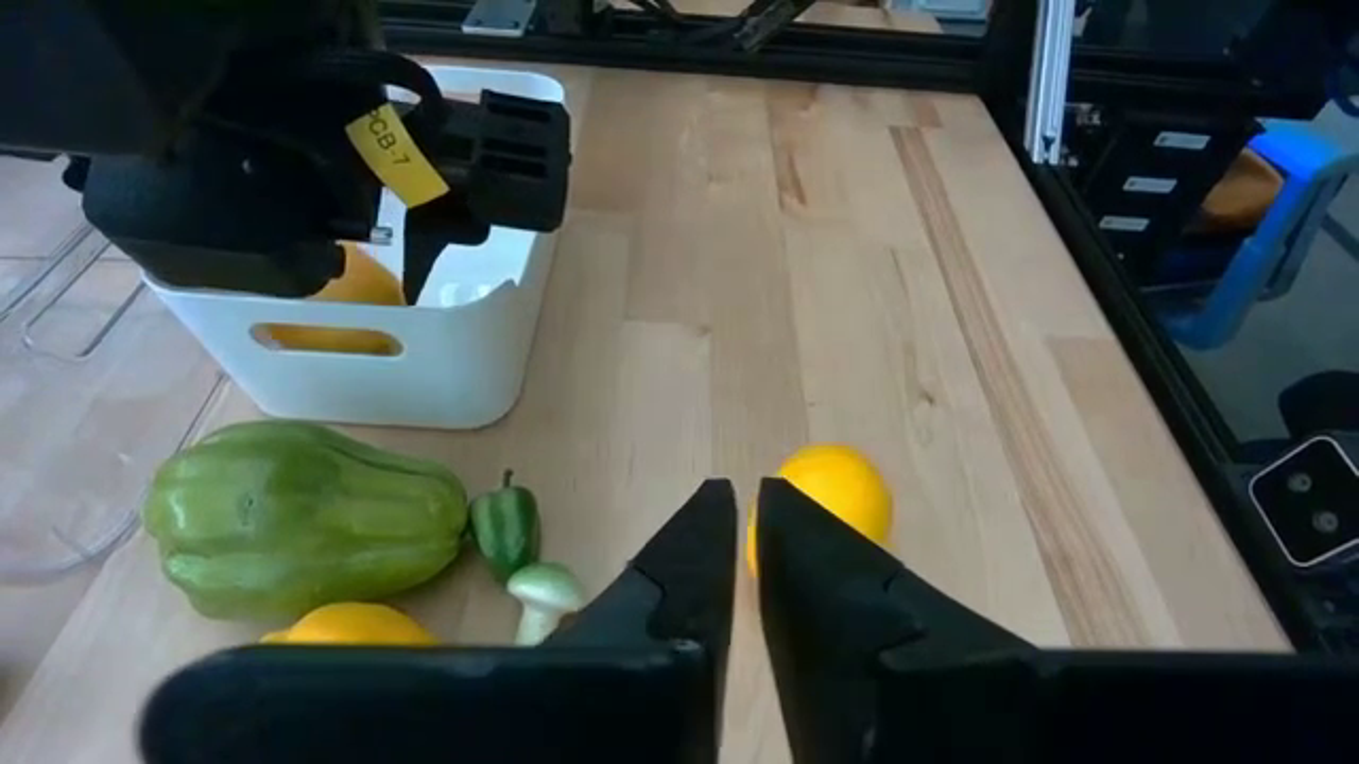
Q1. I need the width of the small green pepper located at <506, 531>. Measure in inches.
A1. Approximately 1.0 in.

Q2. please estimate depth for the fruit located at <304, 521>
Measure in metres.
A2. Approximately 0.225 m.

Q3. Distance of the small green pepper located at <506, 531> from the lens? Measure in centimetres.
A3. Approximately 25.7 cm.

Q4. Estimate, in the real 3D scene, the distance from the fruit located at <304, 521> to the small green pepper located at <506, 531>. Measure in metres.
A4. Approximately 0.067 m.

